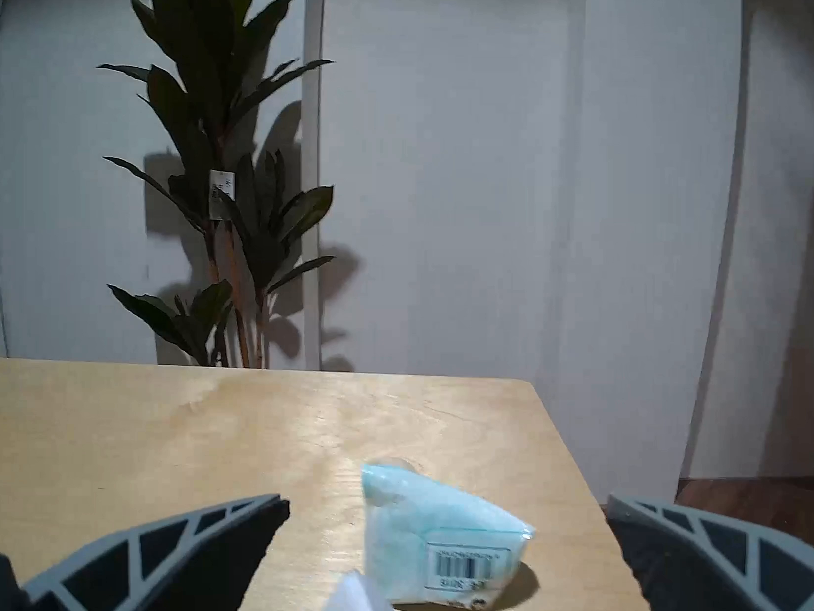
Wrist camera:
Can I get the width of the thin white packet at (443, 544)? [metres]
0.073 m
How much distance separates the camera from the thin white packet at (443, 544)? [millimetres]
217 mm
